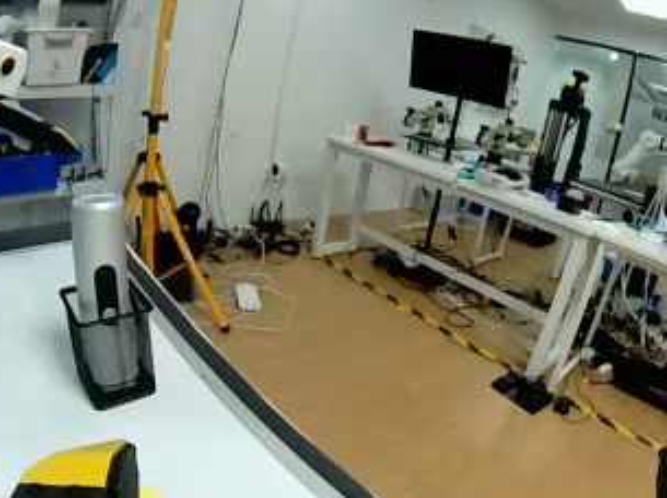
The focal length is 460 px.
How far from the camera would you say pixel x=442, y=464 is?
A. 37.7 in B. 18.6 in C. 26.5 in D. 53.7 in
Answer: D
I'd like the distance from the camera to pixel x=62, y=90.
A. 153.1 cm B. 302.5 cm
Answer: A
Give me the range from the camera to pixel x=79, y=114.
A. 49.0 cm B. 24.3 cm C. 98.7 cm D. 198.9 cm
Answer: D
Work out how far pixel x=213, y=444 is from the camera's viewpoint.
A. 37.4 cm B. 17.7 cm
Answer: A
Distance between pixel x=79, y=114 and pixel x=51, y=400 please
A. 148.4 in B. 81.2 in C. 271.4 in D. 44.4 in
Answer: B
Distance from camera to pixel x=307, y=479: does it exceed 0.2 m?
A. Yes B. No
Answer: A
